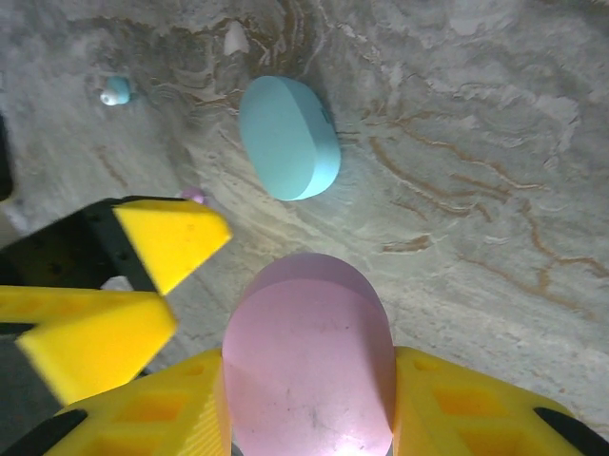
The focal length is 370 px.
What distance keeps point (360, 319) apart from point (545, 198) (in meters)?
0.090

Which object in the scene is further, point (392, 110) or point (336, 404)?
point (392, 110)

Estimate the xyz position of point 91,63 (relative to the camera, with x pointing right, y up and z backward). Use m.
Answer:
(-0.194, 0.150, -0.334)

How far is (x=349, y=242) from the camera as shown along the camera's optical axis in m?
0.184

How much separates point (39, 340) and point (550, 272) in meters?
0.162

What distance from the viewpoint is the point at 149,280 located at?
0.213 m

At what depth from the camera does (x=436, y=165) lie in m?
0.149

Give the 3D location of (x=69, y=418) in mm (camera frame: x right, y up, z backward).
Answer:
(-40, -32, -62)

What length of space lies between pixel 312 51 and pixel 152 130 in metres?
0.163

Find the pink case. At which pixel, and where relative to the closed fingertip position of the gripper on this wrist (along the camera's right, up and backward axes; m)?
(309,352), offset (0.000, 0.009, 0.013)

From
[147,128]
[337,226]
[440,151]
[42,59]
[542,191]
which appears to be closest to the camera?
[542,191]

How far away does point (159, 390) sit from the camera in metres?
0.071

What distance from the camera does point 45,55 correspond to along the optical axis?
1.326ft

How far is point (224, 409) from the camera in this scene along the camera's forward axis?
7.8cm

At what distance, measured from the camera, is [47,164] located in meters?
0.473

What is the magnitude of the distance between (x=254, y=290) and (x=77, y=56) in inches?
15.11

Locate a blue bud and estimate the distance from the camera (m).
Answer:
[117,90], 0.288 m

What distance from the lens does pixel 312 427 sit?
0.270 feet

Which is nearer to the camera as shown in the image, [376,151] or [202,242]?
[376,151]
